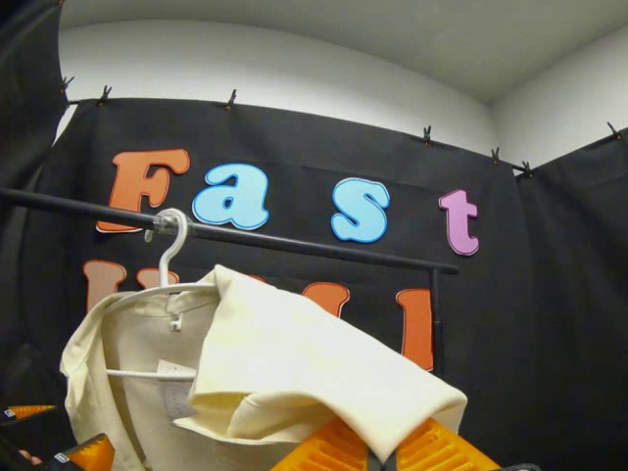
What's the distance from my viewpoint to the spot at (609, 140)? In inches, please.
Roughly 32 in.
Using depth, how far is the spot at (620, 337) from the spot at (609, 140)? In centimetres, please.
Roughly 93 cm.
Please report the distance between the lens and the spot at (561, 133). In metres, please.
Roughly 1.67 m.
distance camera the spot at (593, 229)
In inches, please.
Roughly 33 in.
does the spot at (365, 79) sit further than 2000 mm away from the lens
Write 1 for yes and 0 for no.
1
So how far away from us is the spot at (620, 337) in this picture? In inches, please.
Roughly 24 in.
